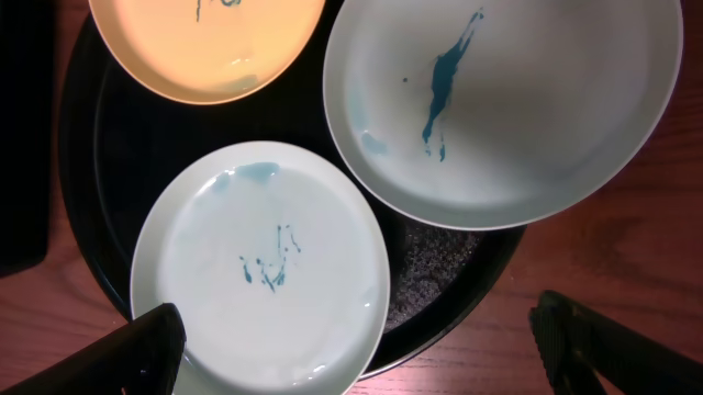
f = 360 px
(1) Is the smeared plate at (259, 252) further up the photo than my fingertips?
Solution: yes
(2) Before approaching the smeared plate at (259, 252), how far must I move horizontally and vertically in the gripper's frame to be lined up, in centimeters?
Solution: 6.3 cm to the left / 6.9 cm down
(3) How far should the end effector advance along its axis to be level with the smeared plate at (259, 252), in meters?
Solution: ~0.139 m
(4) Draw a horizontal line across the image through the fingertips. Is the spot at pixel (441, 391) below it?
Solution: yes
